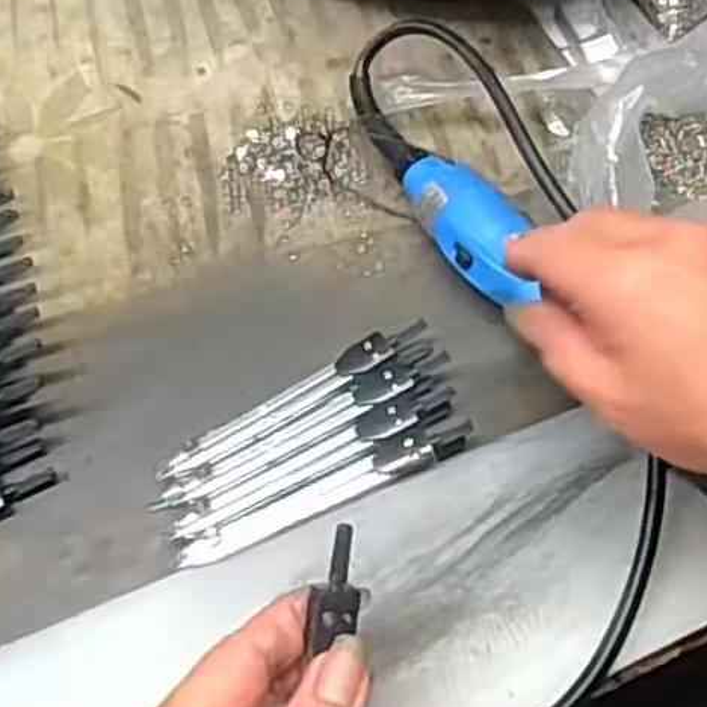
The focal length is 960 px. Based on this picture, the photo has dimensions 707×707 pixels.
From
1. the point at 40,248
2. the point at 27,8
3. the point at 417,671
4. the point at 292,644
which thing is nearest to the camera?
the point at 292,644

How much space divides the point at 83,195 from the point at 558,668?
29.4cm

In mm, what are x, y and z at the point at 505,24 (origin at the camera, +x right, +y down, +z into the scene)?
(83, -181, 509)

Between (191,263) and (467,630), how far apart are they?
200 mm

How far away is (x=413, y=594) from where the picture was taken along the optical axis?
1.180 feet

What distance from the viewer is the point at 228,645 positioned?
0.945ft

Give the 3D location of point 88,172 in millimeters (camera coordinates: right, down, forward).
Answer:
(-125, -87, 469)

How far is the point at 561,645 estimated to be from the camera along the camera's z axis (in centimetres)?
34.6

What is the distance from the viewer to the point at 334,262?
441 millimetres

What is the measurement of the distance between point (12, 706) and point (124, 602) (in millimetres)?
46

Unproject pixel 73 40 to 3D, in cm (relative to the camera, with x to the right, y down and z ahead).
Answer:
(-14.6, -16.5, 50.7)

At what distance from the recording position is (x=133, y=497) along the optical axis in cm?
39.4

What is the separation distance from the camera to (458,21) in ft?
1.679

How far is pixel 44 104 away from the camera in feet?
1.600

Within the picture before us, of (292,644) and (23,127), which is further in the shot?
(23,127)

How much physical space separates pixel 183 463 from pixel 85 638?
2.64 inches

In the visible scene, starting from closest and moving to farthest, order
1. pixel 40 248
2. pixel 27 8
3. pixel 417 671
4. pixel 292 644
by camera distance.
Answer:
pixel 292 644, pixel 417 671, pixel 40 248, pixel 27 8

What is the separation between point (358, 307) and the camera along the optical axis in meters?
0.431

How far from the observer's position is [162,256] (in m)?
0.446

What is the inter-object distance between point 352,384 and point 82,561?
11.8cm

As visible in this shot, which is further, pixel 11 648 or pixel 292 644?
pixel 11 648

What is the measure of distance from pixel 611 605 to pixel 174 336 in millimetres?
209
